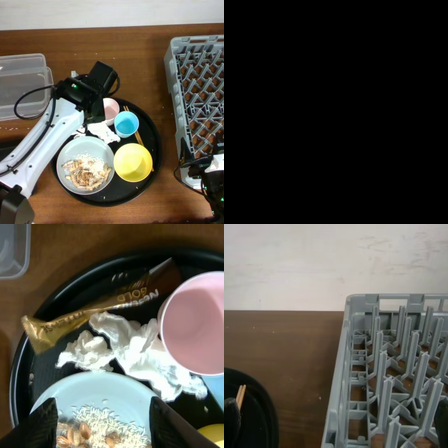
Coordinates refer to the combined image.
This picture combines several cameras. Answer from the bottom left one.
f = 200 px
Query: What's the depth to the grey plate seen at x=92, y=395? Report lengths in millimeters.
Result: 247
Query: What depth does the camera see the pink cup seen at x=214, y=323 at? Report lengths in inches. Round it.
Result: 8
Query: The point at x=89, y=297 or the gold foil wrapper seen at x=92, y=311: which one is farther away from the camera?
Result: point at x=89, y=297
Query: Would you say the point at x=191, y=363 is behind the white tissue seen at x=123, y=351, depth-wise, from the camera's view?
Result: no
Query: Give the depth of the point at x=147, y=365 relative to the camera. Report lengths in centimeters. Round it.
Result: 21
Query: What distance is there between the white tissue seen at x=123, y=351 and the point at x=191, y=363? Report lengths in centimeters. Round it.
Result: 7
